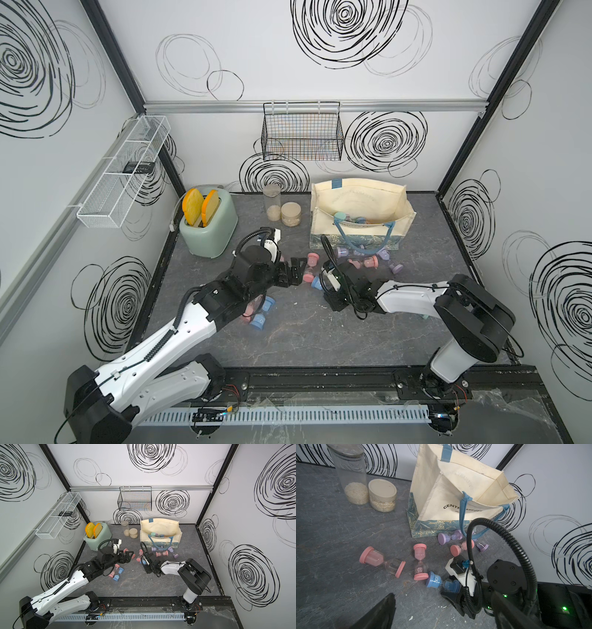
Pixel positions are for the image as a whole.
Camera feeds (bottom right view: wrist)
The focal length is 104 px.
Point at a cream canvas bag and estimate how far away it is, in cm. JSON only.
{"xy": [447, 499], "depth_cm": 29.0}
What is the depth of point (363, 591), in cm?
25.0
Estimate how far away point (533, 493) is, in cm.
56.8
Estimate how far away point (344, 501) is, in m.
0.332
